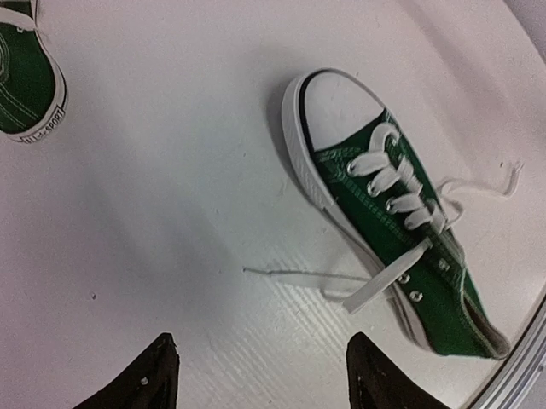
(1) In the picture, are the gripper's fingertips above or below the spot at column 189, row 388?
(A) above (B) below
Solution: (A)
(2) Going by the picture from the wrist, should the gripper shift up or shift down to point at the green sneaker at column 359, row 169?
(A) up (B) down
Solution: (A)
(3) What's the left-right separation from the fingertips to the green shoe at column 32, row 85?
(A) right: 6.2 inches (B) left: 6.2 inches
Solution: (B)
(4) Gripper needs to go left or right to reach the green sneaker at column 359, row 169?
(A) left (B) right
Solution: (B)
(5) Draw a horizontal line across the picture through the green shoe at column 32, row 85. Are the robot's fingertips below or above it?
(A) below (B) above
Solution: (A)
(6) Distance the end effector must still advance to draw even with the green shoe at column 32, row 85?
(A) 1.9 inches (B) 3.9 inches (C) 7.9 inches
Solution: (B)
